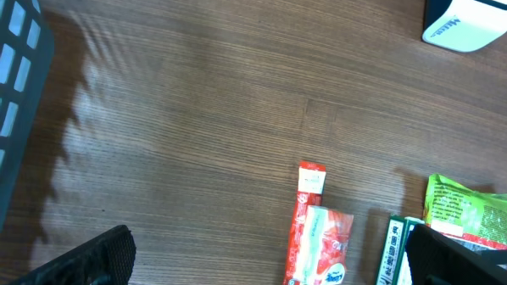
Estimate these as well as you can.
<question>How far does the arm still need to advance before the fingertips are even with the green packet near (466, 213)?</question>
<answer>17.8 cm.</answer>
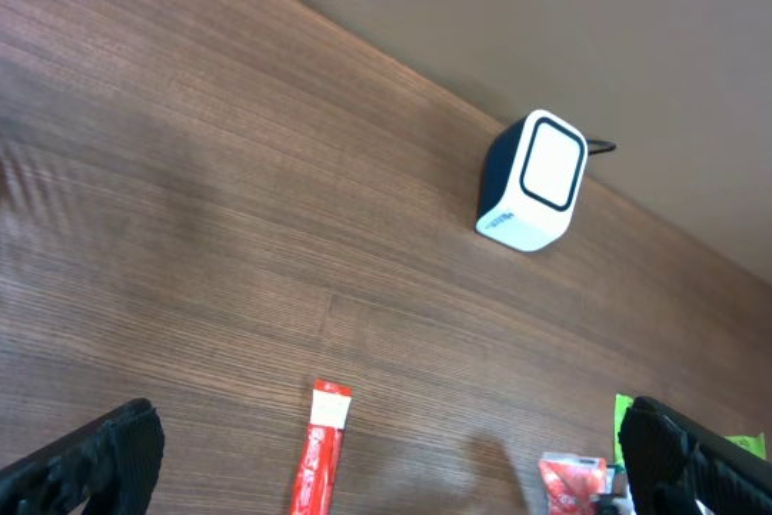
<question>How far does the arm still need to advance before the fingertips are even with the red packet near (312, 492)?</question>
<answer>15.8 cm.</answer>
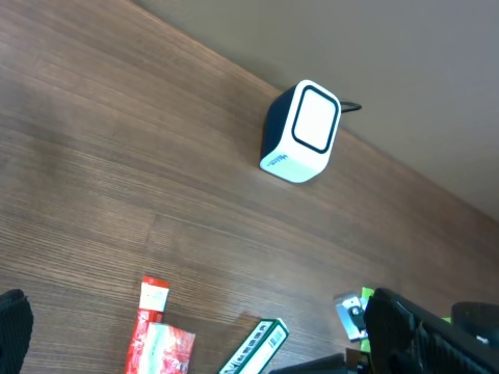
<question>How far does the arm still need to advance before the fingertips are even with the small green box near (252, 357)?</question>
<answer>17.6 cm.</answer>
